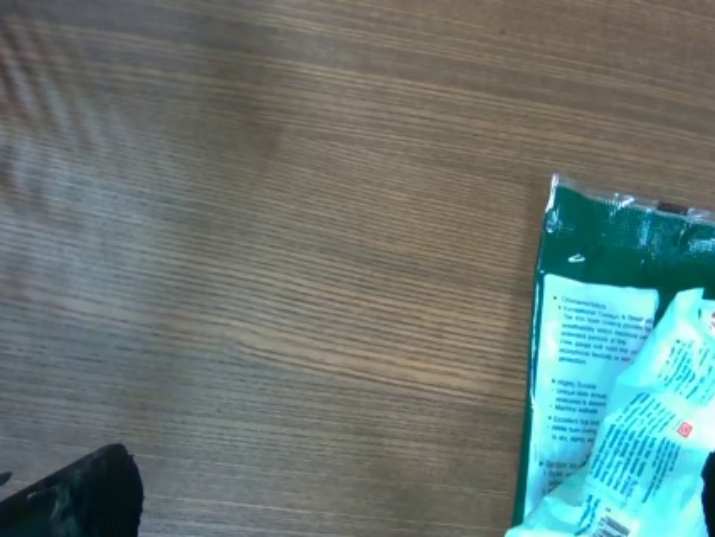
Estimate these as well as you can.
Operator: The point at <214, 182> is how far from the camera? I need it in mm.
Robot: 245 mm
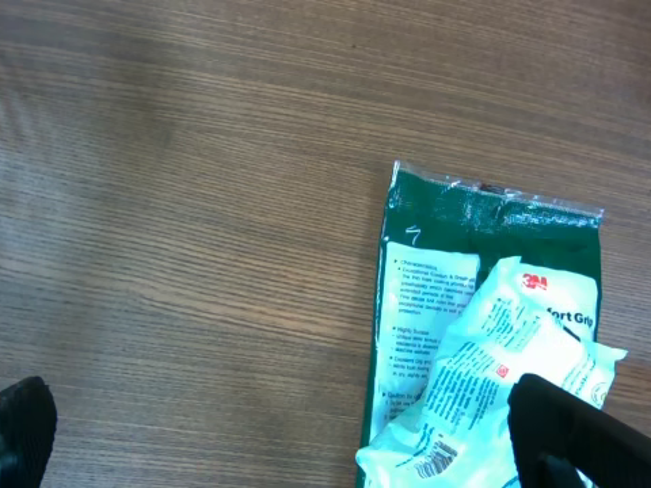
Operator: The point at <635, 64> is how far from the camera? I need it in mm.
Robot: 310 mm
